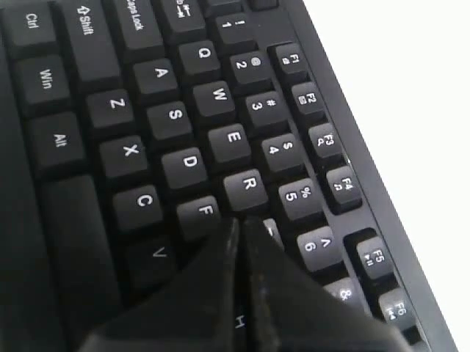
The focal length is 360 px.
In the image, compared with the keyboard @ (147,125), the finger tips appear lower.
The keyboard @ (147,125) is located 6 cm from the end effector's fingertips.
